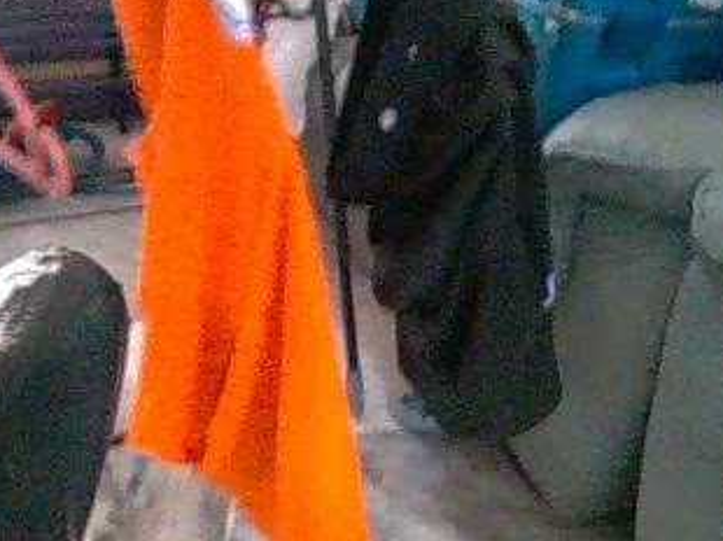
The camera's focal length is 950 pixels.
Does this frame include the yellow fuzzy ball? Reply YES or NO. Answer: NO
Along the viewing direction, how far away is pixel (x=143, y=276) in centimetres? Number only. Answer: 68.6
Where along the depth axis is the grey sofa at pixel (x=700, y=308), counting from the camera in centimetres? Number only. Answer: 81.8
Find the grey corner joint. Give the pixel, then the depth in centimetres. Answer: Not in this picture
Locate the orange shirt and estimate the distance from the camera (centimetres). Answer: (x=229, y=260), 64.2 cm
